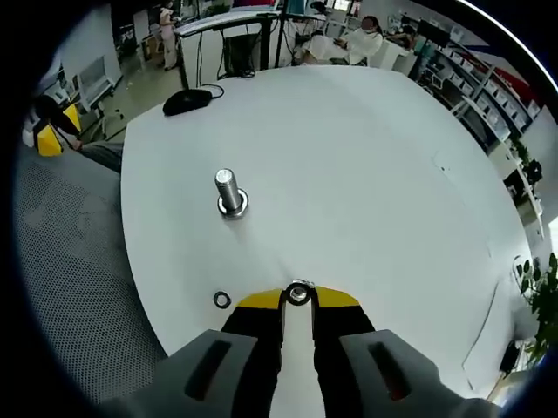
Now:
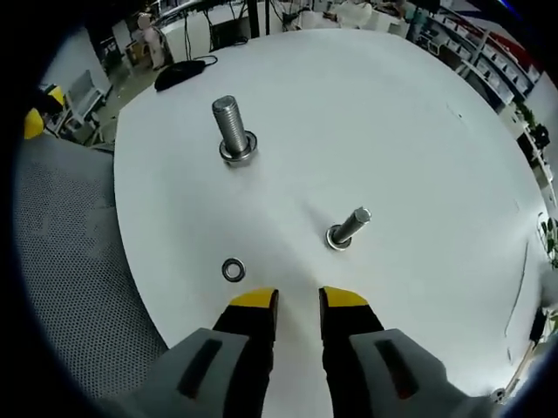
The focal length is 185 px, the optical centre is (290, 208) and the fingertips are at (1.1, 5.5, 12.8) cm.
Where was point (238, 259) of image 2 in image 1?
[225, 292]
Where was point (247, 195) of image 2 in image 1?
[237, 247]
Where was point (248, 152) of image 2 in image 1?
[241, 211]
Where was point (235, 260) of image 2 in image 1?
[224, 293]
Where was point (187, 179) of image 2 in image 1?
[188, 221]
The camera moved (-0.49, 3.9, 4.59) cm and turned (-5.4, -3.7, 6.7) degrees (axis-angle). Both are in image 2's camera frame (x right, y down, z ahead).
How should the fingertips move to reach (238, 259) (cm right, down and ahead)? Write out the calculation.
Match in image 1: (225, 292)
Lens distortion: too large to triangulate
Depth ≈ 13.7 cm
Right of the camera ≈ -4.1 cm
Down from the camera ≈ 4.1 cm
Offset = (right, down, depth) − fingertips = (-4.1, 4.1, 13.7) − (1.1, 5.5, 12.8) = (-5.2, -1.4, 0.9) cm
Between the fingers? no
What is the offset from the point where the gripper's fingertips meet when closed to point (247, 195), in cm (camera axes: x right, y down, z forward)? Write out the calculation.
Match in image 1: (237, 247)
Lens distortion: too large to triangulate
Depth ≈ 15.7 cm
Right of the camera ≈ -3.8 cm
Down from the camera ≈ -1.1 cm
Offset = (right, down, depth) − fingertips = (-3.8, -1.1, 15.7) − (1.1, 5.5, 12.8) = (-4.9, -6.6, 2.9) cm
Between the fingers? no
